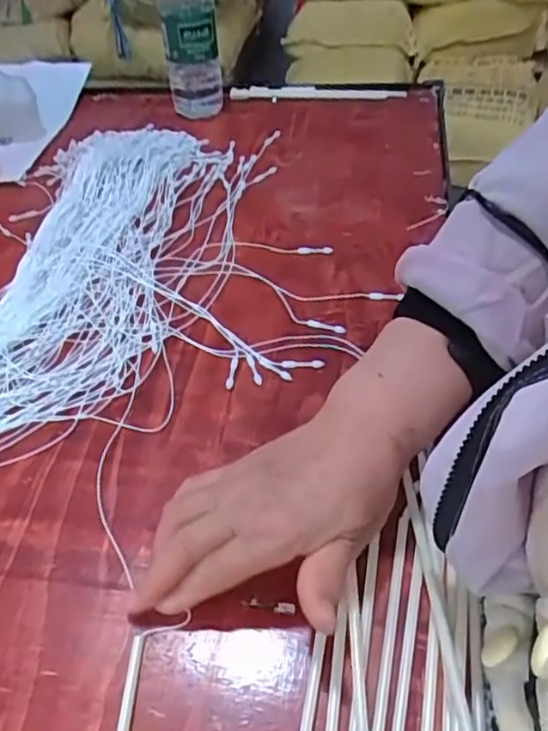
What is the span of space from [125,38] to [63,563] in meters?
2.654

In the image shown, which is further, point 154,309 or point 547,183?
point 154,309

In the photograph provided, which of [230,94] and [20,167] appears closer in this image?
[20,167]

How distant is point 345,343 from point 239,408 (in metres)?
0.105

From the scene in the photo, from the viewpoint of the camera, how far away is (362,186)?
655mm

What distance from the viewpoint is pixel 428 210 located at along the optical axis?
0.617 metres

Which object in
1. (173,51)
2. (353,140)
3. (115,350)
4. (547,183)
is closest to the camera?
(547,183)

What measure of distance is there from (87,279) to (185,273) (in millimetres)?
86

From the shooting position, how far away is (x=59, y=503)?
0.396 metres

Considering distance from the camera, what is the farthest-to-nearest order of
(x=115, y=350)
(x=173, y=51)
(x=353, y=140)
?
(x=173, y=51) > (x=353, y=140) > (x=115, y=350)

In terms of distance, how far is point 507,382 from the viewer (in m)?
0.255

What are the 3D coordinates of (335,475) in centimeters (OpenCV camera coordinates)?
(3.2, 5.8, 32.5)

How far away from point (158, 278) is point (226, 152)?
0.255m

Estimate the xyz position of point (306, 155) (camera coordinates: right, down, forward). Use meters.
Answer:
(0.035, -0.233, 0.725)

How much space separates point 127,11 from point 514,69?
147.8 centimetres

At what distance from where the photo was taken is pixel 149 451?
16.66 inches

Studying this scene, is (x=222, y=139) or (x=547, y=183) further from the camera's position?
(x=222, y=139)

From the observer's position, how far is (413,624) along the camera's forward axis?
32.9cm

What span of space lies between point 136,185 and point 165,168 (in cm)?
4.4

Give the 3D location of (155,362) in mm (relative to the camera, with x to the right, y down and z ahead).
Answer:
(-94, -2, 485)

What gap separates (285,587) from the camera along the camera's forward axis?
0.343 metres

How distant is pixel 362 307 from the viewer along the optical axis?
52.3 centimetres

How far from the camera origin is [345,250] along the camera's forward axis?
580 millimetres
